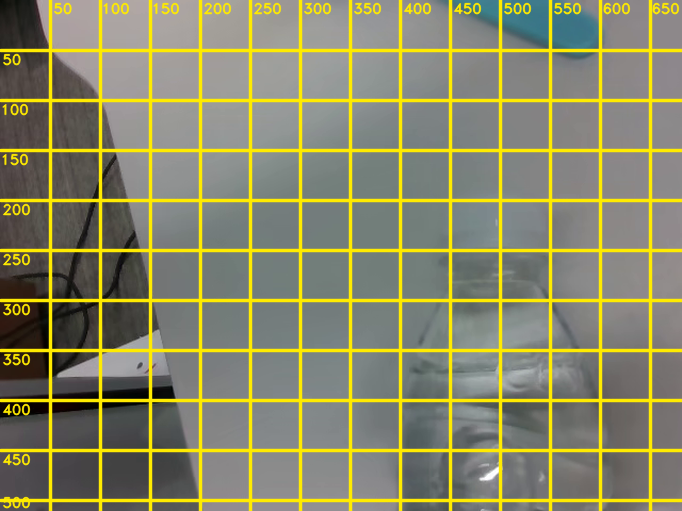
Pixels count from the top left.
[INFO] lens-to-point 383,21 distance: 0.255 m.
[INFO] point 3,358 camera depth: 1.233 m.
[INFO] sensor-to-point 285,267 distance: 0.256 m.
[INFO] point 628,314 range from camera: 0.206 m.
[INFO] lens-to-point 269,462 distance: 0.246 m.
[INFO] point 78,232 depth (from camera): 1.353 m.
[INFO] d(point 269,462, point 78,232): 1.235 m.
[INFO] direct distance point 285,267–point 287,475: 0.079 m.
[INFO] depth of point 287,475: 0.243 m.
